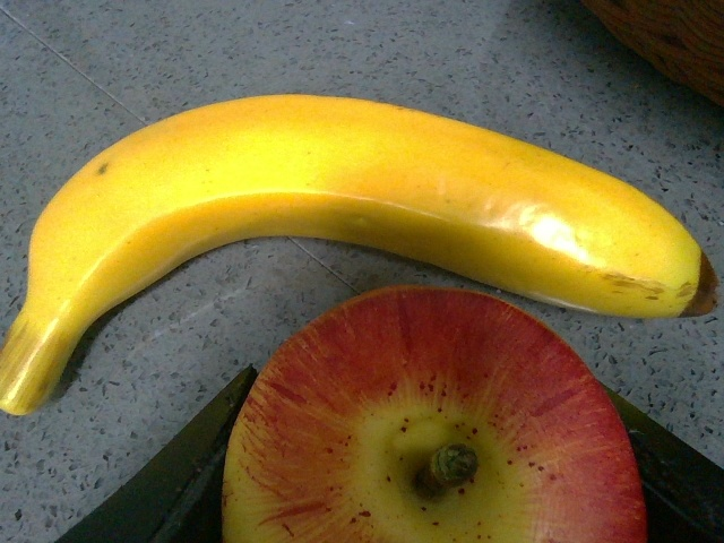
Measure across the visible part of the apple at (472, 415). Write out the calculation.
Actual span: about 5.6 cm
Opposite edges: (239, 415), (618, 415)
Span in pixels = 618 - 239 = 379 px
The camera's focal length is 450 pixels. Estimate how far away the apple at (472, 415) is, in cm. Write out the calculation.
Depth = focal length * actual span / span in pixels = 450 * 5.6 / 379 = 6.6 cm
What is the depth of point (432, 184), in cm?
11.3
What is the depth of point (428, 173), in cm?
11.3
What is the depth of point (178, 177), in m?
0.124
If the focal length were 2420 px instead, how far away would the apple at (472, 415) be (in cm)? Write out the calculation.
Depth = focal length * actual span / span in pixels = 2420 * 5.6 / 379 = 35.8 cm
